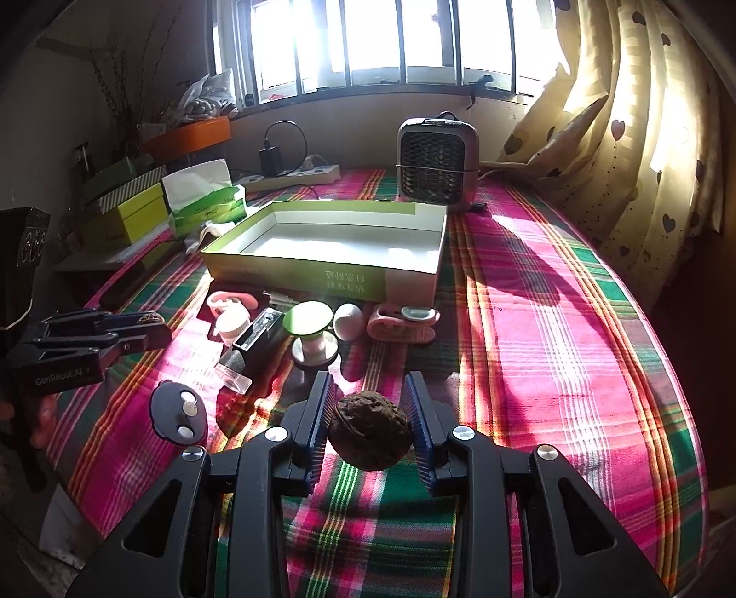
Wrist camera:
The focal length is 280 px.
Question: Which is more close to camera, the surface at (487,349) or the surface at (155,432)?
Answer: Looks like the surface at (155,432).

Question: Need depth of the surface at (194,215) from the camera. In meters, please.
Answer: Looks like 0.381m.

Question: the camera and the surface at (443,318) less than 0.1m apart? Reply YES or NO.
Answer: NO

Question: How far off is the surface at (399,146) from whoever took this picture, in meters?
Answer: About 0.349m.

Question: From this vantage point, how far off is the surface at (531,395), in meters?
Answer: I'd estimate 0.151m.

